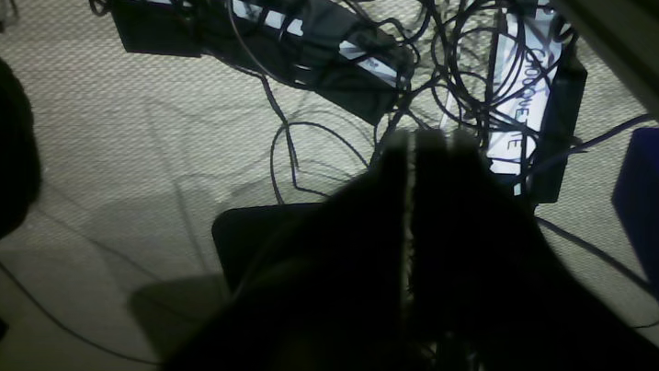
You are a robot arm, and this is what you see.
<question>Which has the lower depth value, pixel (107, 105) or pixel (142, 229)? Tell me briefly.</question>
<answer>Checking pixel (107, 105) against pixel (142, 229), the one with less depth is pixel (107, 105).</answer>
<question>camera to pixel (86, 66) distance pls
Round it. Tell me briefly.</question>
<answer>In camera coordinates, pixel (86, 66) has a depth of 28 inches.</answer>
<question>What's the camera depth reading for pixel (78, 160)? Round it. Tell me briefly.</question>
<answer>Pixel (78, 160) sits 32 inches from the camera.</answer>
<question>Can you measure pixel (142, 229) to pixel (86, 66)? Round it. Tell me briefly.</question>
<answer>As the crow flies, pixel (142, 229) to pixel (86, 66) is 11 inches.</answer>
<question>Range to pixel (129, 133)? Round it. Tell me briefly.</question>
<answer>Looking through the camera, pixel (129, 133) is about 30 inches away.</answer>
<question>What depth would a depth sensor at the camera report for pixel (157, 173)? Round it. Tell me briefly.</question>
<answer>The z-distance from the camera to pixel (157, 173) is 31 inches.</answer>
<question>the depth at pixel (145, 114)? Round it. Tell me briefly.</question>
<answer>The range from the camera to pixel (145, 114) is 29 inches.</answer>
